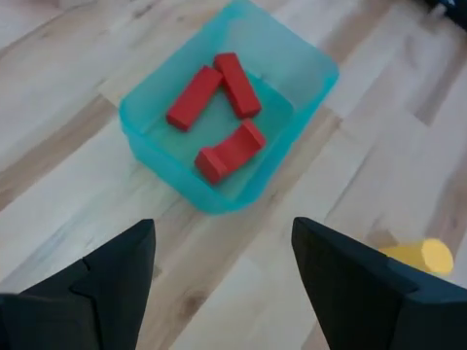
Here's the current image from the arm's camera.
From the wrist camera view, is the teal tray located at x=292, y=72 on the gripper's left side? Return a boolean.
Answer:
false
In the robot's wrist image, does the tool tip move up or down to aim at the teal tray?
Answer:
Up from the camera's view.
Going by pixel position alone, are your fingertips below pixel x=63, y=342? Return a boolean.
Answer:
False.
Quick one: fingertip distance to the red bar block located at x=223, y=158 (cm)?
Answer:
Around 19 cm to the red bar block located at x=223, y=158.
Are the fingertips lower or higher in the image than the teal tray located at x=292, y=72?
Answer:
In the image, the fingertips appear lower than the teal tray located at x=292, y=72.
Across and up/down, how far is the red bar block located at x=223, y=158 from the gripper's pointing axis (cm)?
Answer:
The sideways and vertical offset from the gripper's axis to the red bar block located at x=223, y=158 is 2 cm to the right and 3 cm down.
